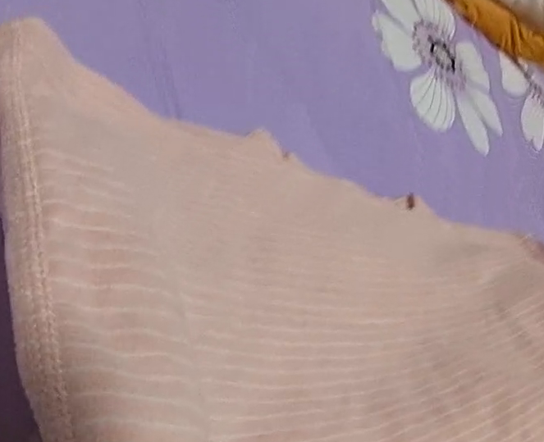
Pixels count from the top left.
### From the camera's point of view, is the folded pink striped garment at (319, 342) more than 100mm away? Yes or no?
Yes.

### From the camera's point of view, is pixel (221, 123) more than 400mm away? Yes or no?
No.

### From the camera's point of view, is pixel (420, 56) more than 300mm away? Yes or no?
Yes.

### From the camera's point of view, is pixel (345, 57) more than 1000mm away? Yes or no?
No.

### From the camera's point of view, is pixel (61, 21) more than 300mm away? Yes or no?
No.

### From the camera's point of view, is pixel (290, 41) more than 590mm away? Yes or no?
No.

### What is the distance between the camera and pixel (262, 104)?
Its depth is about 307mm.

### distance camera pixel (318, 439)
Somewhere near 168mm.

